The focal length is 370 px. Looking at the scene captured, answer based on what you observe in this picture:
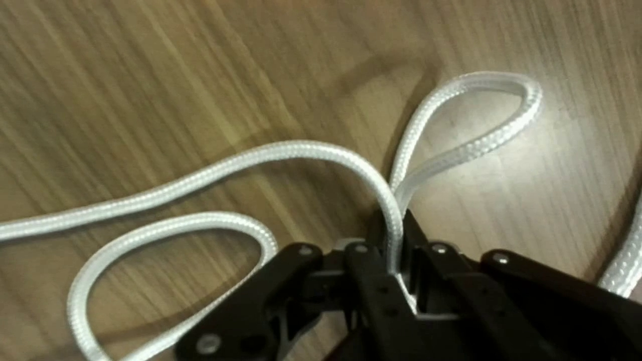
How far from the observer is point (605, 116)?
0.580 feet

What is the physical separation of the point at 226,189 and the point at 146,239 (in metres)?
0.038

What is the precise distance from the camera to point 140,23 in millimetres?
130

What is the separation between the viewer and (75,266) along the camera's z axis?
0.494 feet

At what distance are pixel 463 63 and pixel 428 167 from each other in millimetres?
48

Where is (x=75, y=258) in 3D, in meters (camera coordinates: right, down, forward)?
(-0.100, 0.031, 0.150)

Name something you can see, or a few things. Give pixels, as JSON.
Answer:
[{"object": "thin rope", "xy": [301, 150]}]

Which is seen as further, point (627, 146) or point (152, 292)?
point (627, 146)

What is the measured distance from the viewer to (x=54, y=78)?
13.0cm

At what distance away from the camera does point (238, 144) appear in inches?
5.85

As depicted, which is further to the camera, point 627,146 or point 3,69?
point 627,146

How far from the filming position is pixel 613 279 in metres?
0.201

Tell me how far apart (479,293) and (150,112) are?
127 millimetres

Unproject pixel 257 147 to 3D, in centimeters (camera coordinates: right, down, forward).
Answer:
(-2.6, -1.4, 14.9)

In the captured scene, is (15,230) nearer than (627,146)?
Yes

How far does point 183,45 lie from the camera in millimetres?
135

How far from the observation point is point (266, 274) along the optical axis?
0.111 metres
